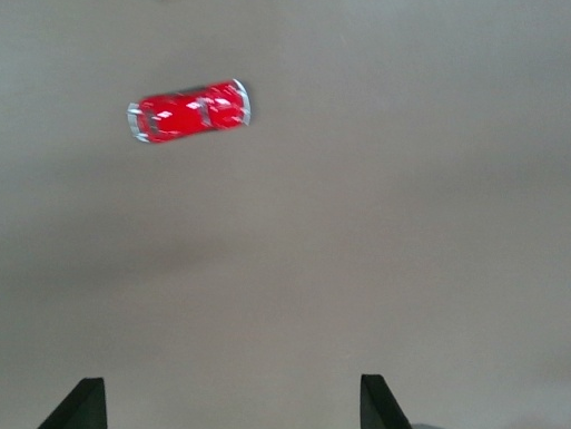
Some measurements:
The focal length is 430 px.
The depth gap between the red beetle toy @ (189, 111) and the farther pixel (424, 317) is 13.5 cm.
The depth of pixel (510, 373) exceeds that of pixel (390, 252) by 8.1 cm.
In camera coordinates, pixel (563, 77) has a depth of 46.9 cm.
Pixel (41, 191) has a depth from the camera of 44.8 cm.
Measured from the camera, pixel (506, 254) is 53.4 cm away.
The distance between the lens and pixel (355, 343) is 55.4 cm.
A string stretched from the red beetle toy @ (189, 111) to pixel (355, 343) would measure 35.0 cm.
